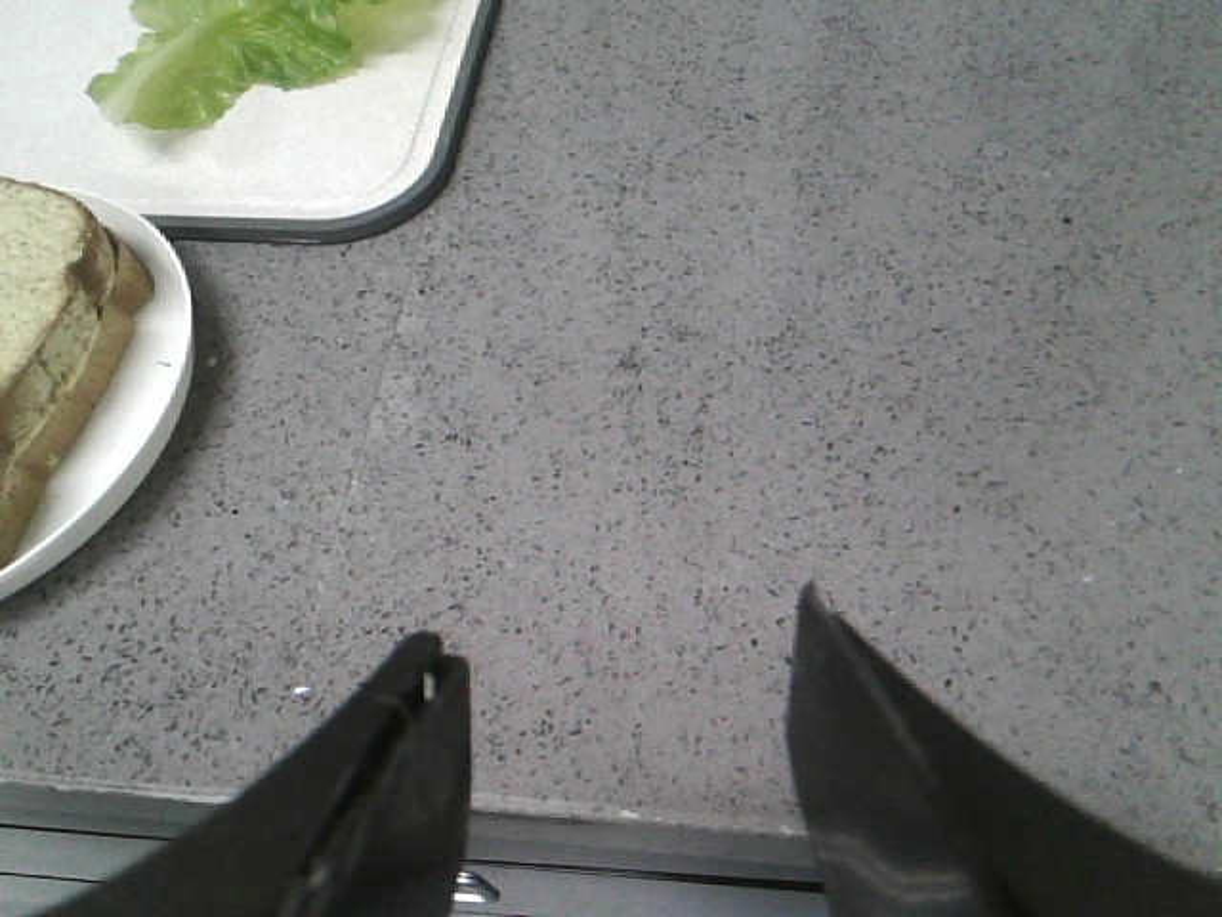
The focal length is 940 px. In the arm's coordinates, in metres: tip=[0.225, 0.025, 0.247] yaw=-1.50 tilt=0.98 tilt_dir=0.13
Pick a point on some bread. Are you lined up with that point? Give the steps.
Bread: pixel (73, 287)
Spot straight below the gripper: (678, 902)
Gap right in the image ≈ -0.179 m
Gap up in the image ≈ 0.172 m
Image right, in the arm's axes = (cos(yaw), sin(yaw)) = (cos(-1.50), sin(-1.50)) = (0.071, -0.997)
Image up, in the arm's axes = (-sin(yaw), cos(yaw)) = (0.997, 0.071)
Move = gap right * image right + gap up * image up = -0.179 * (0.071, -0.997) + 0.172 * (0.997, 0.071) = (0.159, 0.191) m
New position = tip + move = (0.225, 0.025) + (0.159, 0.191) = (0.384, 0.216) m
Distance to move = sqrt(0.159^2 + 0.191^2) = 0.249 m
Lined up (within 0.02 m)? 0.249 >= 0.02, so no
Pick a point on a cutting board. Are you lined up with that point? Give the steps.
Cutting board: pixel (337, 161)
Spot straight below the gripper: (678, 902)
Gap right in the image ≈ -0.120 m
Gap up in the image ≈ 0.266 m
Image right, in the arm's axes = (cos(yaw), sin(yaw)) = (cos(-1.50), sin(-1.50)) = (0.071, -0.997)
Image up, in the arm's axes = (-sin(yaw), cos(yaw)) = (0.997, 0.071)
Move = gap right * image right + gap up * image up = -0.120 * (0.071, -0.997) + 0.266 * (0.997, 0.071) = (0.257, 0.139) m
New position = tip + move = (0.225, 0.025) + (0.257, 0.139) = (0.482, 0.164) m
Distance to move = sqrt(0.257^2 + 0.139^2) = 0.292 m
Lined up (within 0.02 m)? 0.292 >= 0.02, so no
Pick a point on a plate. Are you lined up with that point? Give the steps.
Plate: pixel (128, 428)
Spot straight below the gripper: (678, 902)
Gap right in the image ≈ -0.172 m
Gap up in the image ≈ 0.143 m
Image right, in the arm's axes = (cos(yaw), sin(yaw)) = (cos(-1.50), sin(-1.50)) = (0.071, -0.997)
Image up, in the arm's axes = (-sin(yaw), cos(yaw)) = (0.997, 0.071)
Move = gap right * image right + gap up * image up = -0.172 * (0.071, -0.997) + 0.143 * (0.997, 0.071) = (0.130, 0.182) m
New position = tip + move = (0.225, 0.025) + (0.130, 0.182) = (0.355, 0.207) m
Distance to move = sqrt(0.130^2 + 0.182^2) = 0.224 m
Lined up (within 0.02 m)? 0.224 >= 0.02, so no
